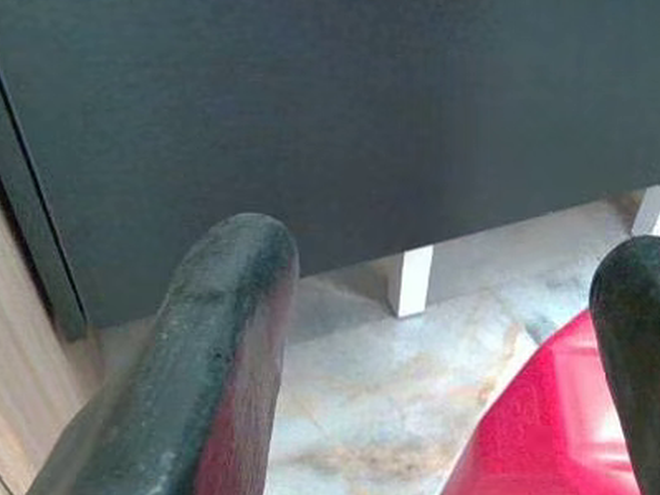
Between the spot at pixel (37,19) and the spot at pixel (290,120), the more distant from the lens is the spot at pixel (290,120).
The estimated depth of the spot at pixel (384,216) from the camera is 580 mm.
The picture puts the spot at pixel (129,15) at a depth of 396 mm.
